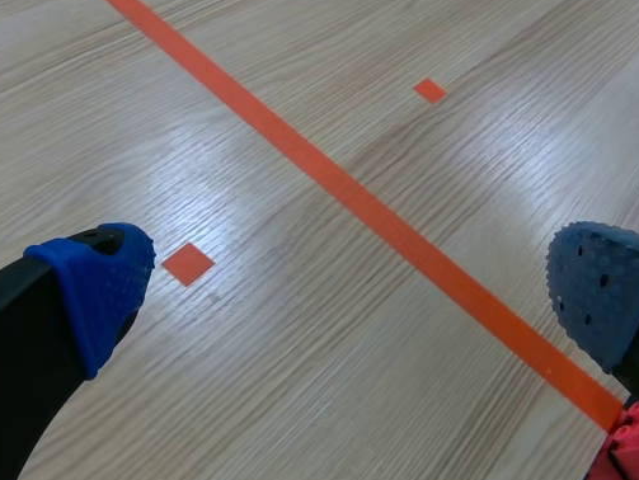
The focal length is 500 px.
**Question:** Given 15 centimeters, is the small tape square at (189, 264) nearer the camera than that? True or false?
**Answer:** false

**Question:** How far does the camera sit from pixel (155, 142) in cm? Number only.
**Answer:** 30.0

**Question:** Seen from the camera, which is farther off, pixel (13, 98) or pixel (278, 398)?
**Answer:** pixel (13, 98)

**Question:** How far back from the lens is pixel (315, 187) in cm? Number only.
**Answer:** 29.9

